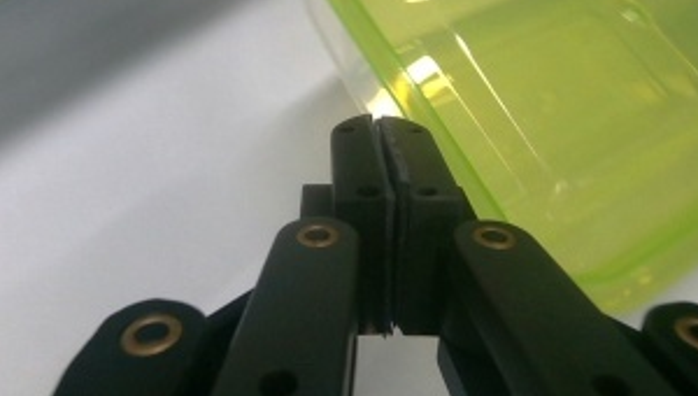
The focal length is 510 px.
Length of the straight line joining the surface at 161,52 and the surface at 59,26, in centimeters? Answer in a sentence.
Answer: From the surface at 161,52 to the surface at 59,26 it is 3.3 centimeters.
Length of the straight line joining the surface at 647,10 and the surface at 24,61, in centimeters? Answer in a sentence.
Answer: From the surface at 647,10 to the surface at 24,61 it is 22.9 centimeters.
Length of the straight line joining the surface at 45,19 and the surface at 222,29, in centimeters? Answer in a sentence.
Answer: From the surface at 45,19 to the surface at 222,29 it is 5.5 centimeters.
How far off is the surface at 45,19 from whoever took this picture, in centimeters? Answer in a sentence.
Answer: The distance from the camera to the surface at 45,19 is 15.6 centimeters.
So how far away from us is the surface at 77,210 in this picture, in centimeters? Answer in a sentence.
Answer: Seen from the camera, the surface at 77,210 lies at a depth of 13.9 centimeters.
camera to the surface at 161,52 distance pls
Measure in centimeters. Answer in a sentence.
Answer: From the lens, the surface at 161,52 is about 16.0 centimeters away.
